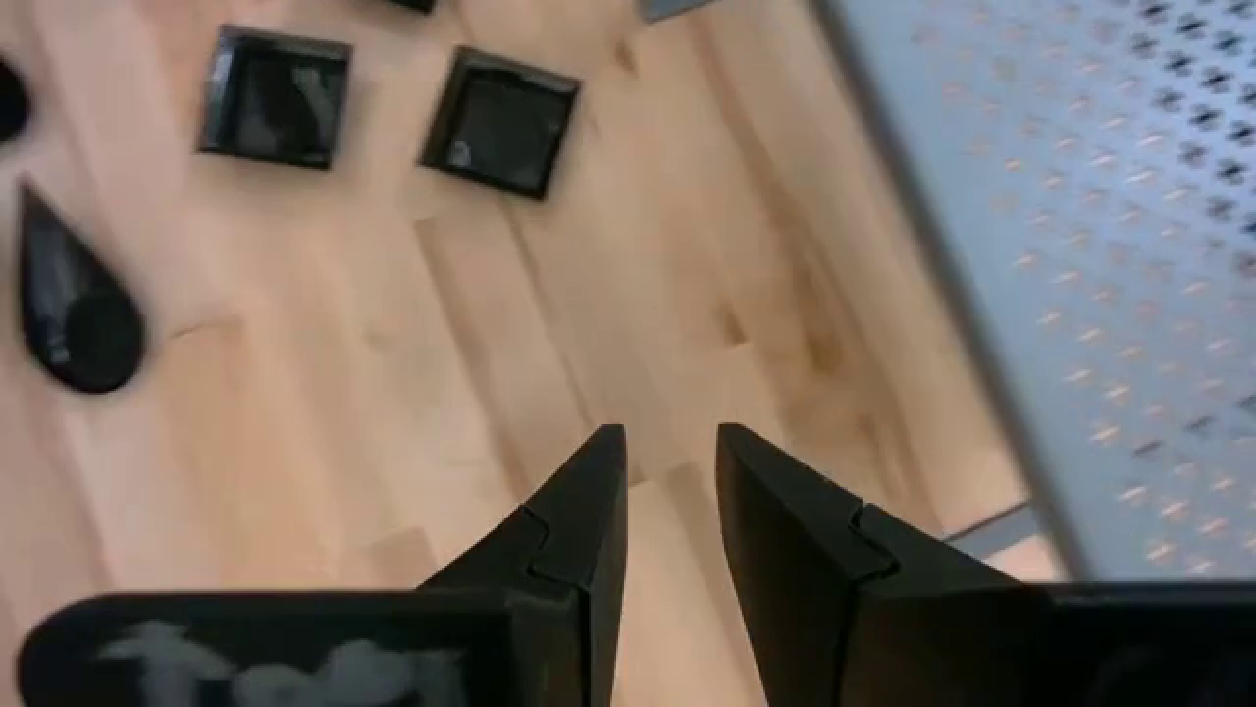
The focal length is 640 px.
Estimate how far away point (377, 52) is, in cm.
31.0
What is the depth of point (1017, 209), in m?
0.16
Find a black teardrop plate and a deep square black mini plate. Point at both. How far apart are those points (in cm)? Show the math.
Black teardrop plate: pixel (81, 313), depth ≈ 28.0 cm
Deep square black mini plate: pixel (277, 87), depth ≈ 29.5 cm
Gap across the image ≈ 13.2 cm
Depth gap = 29.5 − 28.0 = 1.5 cm
Distance = √(gap across the image² + depth gap²) = √(13.2² + 1.5²) = 13.3 cm
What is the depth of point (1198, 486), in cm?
16.1
